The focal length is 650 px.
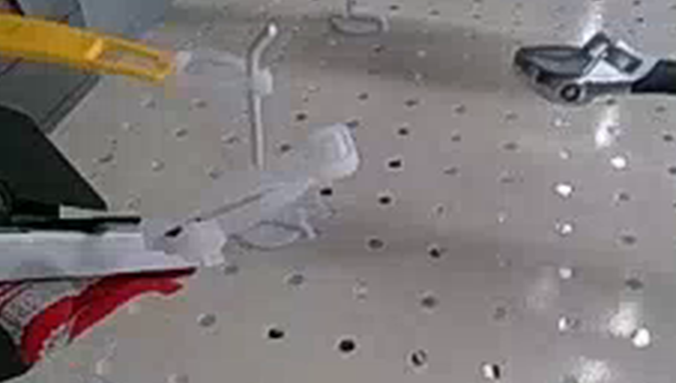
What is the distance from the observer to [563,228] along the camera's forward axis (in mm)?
303

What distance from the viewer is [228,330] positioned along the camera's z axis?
0.258 m

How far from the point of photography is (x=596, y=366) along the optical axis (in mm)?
243

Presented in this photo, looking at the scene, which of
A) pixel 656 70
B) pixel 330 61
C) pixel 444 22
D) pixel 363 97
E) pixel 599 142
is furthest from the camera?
pixel 444 22

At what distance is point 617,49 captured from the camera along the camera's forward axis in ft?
0.813

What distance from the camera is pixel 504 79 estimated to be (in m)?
0.400

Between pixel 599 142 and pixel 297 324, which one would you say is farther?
pixel 599 142

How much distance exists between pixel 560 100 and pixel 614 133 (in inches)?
5.57

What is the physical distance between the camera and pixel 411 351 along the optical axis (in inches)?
9.83

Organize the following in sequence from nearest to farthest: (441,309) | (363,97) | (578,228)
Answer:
1. (441,309)
2. (578,228)
3. (363,97)

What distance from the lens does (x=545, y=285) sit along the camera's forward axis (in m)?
0.274

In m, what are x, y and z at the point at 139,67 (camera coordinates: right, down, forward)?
(-0.074, -0.046, 0.252)

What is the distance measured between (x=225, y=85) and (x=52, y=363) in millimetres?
199

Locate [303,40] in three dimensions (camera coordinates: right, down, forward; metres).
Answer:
(-0.022, -0.098, 0.434)

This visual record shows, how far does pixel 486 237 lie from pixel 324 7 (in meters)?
0.244

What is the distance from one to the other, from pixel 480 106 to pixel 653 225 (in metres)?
0.121

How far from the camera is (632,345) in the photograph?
251 mm

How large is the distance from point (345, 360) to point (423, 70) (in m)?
0.219

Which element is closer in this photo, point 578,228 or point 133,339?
point 133,339

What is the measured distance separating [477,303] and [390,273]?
40 millimetres

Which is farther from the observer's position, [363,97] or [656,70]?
[363,97]

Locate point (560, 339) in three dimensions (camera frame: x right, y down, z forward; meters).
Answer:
(0.090, 0.060, 0.253)

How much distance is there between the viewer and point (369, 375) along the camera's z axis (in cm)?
24.1
